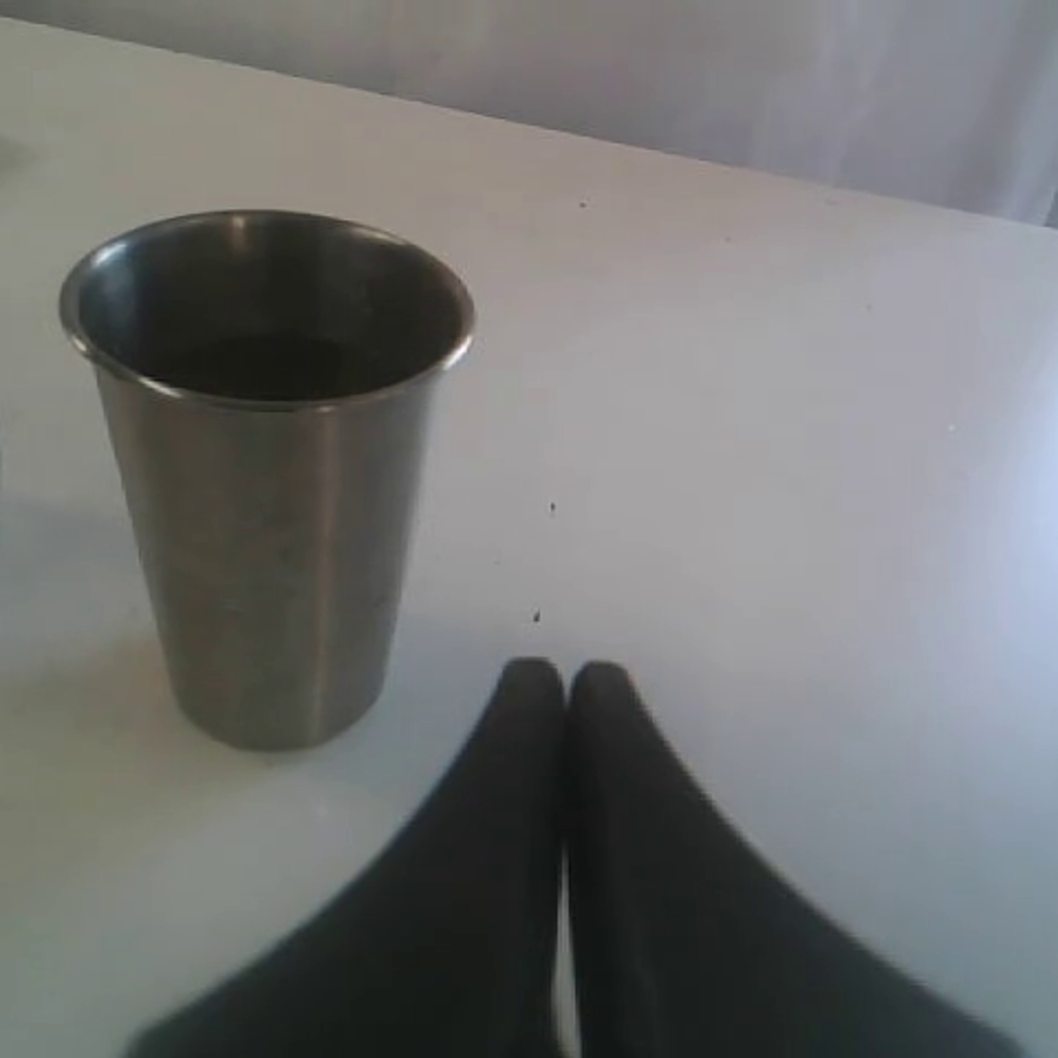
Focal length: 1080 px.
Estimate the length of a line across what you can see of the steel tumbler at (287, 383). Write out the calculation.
Physical size ~ 13.4 cm
Endpoints: (236, 211), (380, 690)
Size in the image = sqrt((380 - 236)**2 + (690 - 211)**2) = 500 px
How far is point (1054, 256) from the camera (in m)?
0.658
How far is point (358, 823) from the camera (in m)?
0.280
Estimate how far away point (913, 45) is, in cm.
66.9
